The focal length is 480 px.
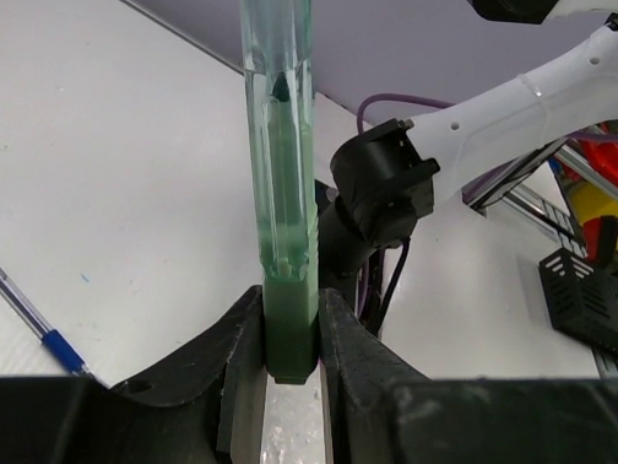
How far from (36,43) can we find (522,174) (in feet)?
2.055

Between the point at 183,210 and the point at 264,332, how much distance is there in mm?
339

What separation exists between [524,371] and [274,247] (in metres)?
0.552

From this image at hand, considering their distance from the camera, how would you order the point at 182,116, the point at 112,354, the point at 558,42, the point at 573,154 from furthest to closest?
the point at 573,154, the point at 558,42, the point at 182,116, the point at 112,354

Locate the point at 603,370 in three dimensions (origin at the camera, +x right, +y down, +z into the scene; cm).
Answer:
(41.7, 19.5, 66.5)

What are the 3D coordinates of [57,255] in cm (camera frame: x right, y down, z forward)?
(-17.7, 1.7, 33.5)

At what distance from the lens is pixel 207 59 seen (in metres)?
0.594

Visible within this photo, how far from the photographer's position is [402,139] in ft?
1.283

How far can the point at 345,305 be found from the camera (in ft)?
0.407

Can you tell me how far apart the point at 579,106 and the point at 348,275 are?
0.793 feet

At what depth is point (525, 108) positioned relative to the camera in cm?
37.1

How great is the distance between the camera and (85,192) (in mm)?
380

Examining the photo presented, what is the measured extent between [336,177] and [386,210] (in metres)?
0.058

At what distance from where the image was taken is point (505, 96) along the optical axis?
378 millimetres

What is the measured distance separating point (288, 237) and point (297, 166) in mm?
16

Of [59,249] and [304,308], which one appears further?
[59,249]

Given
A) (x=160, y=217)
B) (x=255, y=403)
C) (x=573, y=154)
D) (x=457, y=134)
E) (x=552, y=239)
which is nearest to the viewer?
(x=255, y=403)

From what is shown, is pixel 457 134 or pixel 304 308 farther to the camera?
pixel 457 134

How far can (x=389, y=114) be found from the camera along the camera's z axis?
70.1 cm

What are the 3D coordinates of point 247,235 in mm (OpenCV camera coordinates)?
(-58, 3, 450)

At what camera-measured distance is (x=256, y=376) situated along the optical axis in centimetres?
7.9

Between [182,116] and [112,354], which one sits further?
[182,116]

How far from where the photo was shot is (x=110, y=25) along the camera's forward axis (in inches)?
20.83
